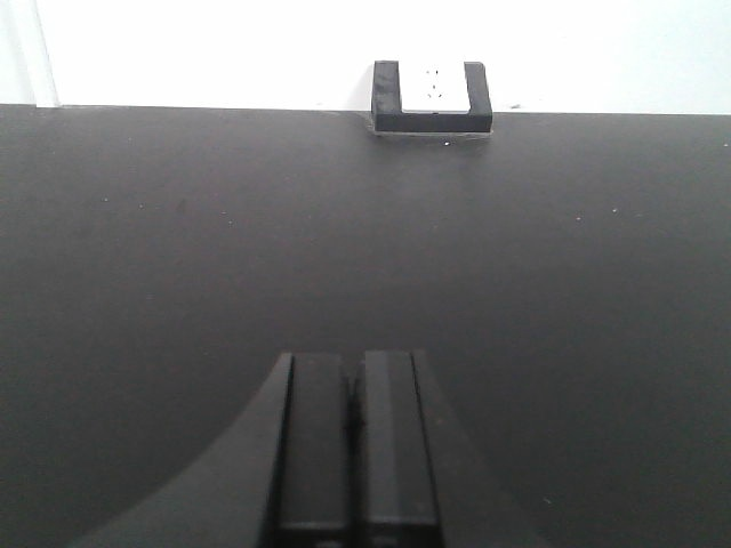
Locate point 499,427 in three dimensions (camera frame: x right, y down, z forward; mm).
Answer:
(78, 95, 303)

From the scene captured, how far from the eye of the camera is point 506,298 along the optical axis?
1.336 ft

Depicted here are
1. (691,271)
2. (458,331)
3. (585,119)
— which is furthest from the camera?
(585,119)

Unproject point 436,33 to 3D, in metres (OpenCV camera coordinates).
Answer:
(0.107, -0.279, 0.733)

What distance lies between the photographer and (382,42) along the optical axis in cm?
73.8

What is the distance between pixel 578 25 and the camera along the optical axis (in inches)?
28.81

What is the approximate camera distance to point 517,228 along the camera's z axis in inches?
19.65

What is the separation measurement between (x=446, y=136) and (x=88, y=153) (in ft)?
1.367

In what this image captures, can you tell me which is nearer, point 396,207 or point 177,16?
point 396,207

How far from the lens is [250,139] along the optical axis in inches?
26.58

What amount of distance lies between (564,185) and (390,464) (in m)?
0.551

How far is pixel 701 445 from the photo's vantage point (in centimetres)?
29.5

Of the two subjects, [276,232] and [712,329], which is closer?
[712,329]

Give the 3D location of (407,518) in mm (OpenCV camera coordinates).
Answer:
(7, 35, 74)

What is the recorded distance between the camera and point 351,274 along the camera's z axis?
1.412 ft

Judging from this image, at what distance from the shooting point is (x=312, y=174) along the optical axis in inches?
23.44

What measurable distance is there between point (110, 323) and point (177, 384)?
0.080 m

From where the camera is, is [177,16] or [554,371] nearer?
[554,371]

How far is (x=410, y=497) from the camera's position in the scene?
0.252 ft

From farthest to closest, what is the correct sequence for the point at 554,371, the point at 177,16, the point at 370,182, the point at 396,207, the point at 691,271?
the point at 177,16 → the point at 370,182 → the point at 396,207 → the point at 691,271 → the point at 554,371

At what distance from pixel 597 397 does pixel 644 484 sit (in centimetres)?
5.7

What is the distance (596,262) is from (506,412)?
19.5 cm

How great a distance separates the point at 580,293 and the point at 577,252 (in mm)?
62
